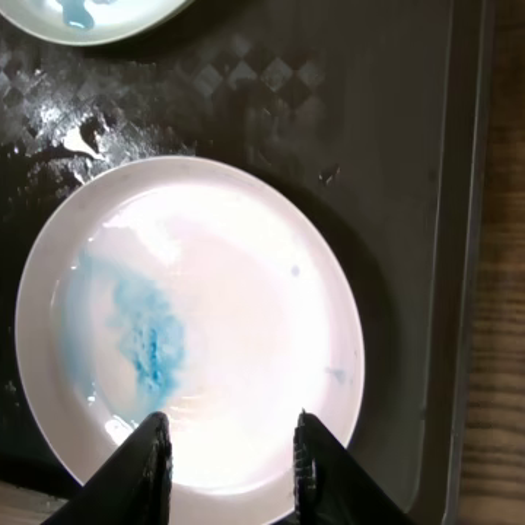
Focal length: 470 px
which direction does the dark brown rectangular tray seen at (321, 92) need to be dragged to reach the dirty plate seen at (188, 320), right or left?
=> Left.
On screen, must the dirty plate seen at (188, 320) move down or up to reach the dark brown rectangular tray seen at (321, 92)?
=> Up.
